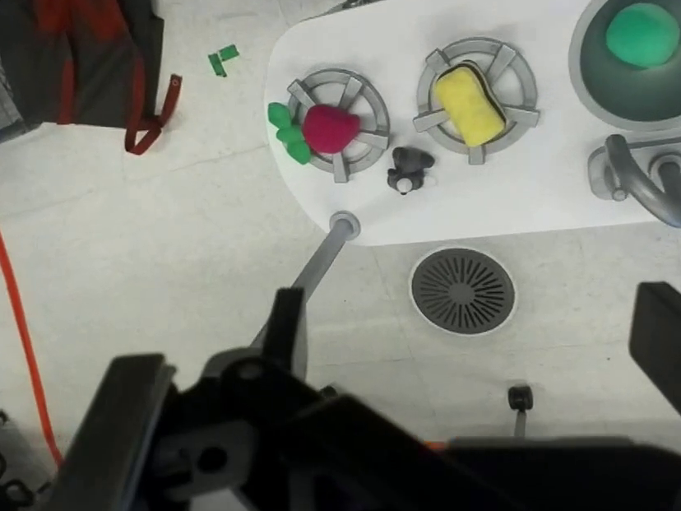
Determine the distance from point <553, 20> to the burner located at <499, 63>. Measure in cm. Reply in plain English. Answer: From point <553, 20> to the burner located at <499, 63> it is 6.8 centimeters.
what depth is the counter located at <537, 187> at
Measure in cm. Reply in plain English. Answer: The z-distance from the camera to the counter located at <537, 187> is 70.4 centimeters.
